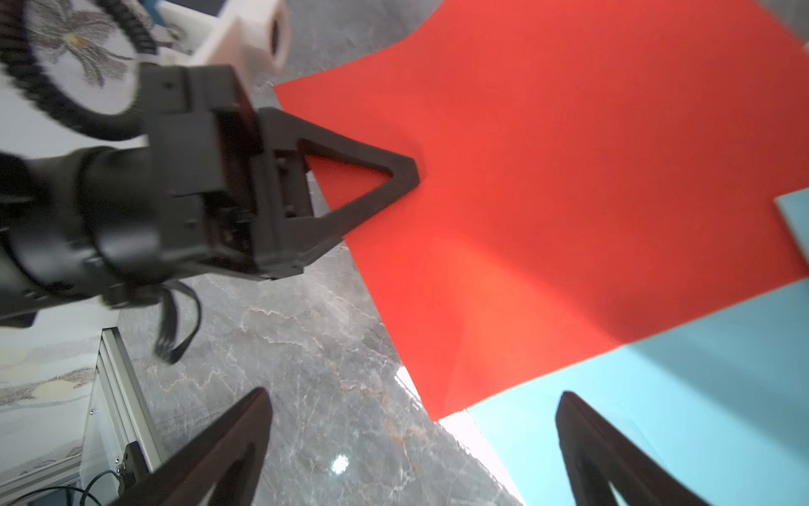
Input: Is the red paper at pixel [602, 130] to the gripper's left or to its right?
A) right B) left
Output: A
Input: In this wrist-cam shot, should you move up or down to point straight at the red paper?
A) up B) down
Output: A
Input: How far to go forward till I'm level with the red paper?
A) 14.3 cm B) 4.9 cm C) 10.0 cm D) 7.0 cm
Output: D
